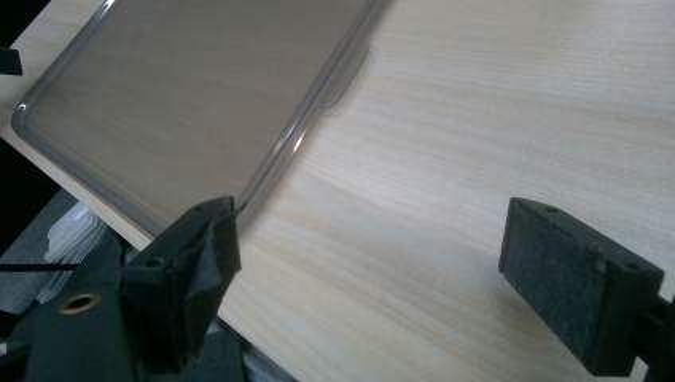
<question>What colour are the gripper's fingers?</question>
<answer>The gripper's fingers are black.</answer>
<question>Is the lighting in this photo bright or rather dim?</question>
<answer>Rather dim</answer>
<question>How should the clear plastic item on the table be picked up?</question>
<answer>Gently, by its raised rim</answer>
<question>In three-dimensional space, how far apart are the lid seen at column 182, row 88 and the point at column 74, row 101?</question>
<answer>13.6 cm</answer>
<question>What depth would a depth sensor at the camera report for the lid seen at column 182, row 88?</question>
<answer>24.9 cm</answer>
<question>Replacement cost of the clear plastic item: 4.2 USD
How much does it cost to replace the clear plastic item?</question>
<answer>It costs 4.2 USD to replace.</answer>
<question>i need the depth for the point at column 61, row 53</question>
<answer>35.9 cm</answer>
